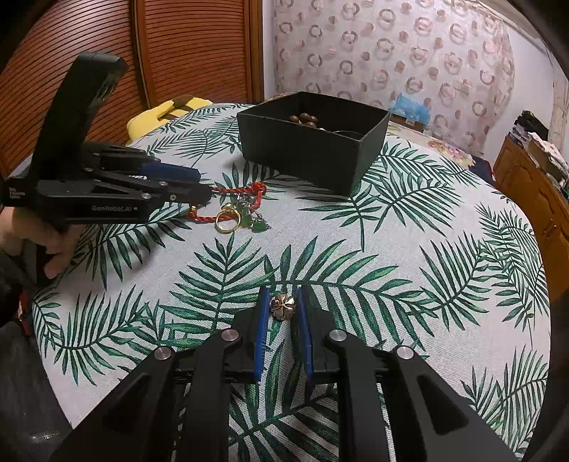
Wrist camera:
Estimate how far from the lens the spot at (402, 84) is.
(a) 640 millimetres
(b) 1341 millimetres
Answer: (b) 1341 millimetres
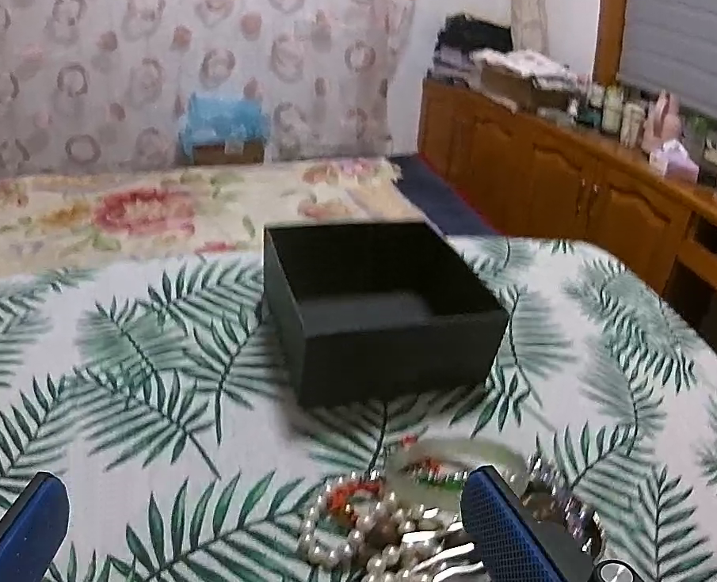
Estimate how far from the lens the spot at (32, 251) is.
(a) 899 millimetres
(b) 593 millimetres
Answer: (a) 899 millimetres
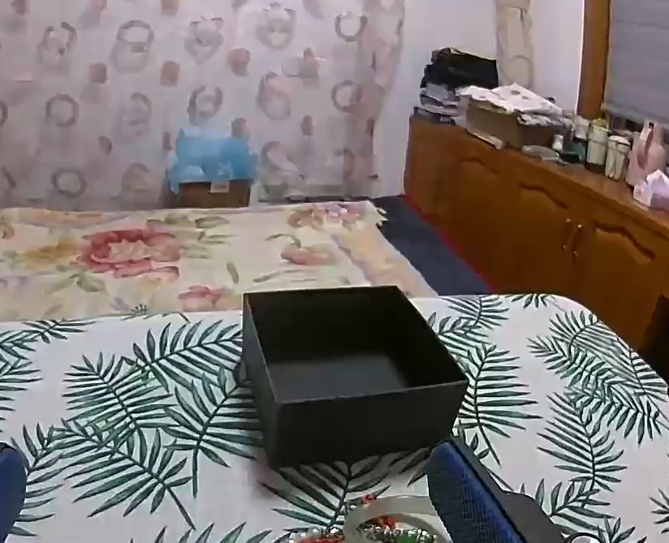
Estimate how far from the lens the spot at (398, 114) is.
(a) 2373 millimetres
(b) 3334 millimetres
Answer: (a) 2373 millimetres
